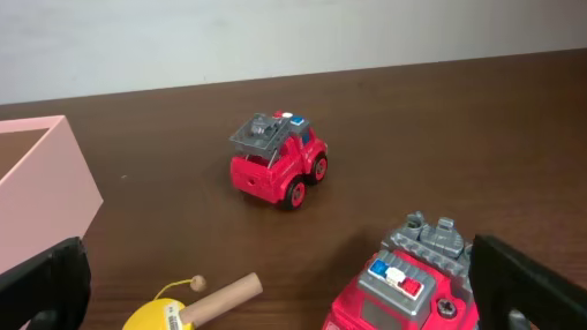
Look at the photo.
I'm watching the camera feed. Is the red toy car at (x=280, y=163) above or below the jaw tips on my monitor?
above
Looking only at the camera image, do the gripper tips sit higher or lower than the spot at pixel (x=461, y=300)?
higher
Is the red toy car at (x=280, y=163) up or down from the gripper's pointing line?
down
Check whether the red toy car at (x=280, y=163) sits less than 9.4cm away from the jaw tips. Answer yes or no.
no
